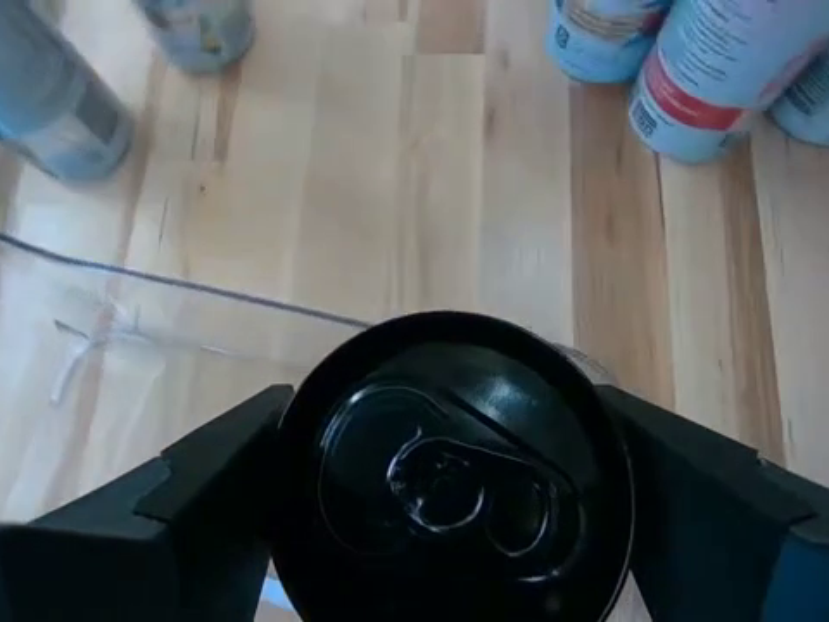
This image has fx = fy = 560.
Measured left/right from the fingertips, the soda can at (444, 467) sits 0.3 cm left.
